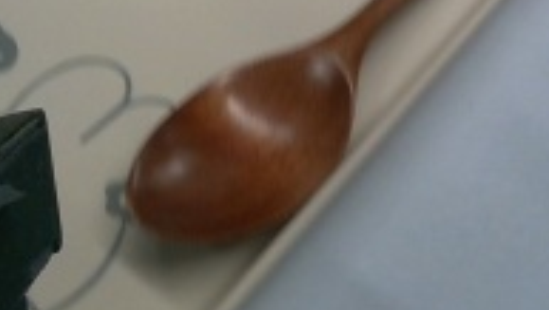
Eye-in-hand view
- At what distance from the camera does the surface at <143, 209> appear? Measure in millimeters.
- The depth of the surface at <143, 209> is 146mm.
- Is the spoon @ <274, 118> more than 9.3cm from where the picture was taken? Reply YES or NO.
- YES
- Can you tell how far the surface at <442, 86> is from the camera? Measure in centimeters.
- The z-distance from the camera to the surface at <442, 86> is 18.0cm.
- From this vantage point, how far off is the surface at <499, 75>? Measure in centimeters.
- The estimated depth of the surface at <499, 75> from the camera is 18.2cm.
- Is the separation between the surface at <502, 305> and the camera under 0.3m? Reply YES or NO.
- YES
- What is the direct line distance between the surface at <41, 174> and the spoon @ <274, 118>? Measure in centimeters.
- The segment joining the surface at <41, 174> and the spoon @ <274, 118> has a length of 7.8cm.
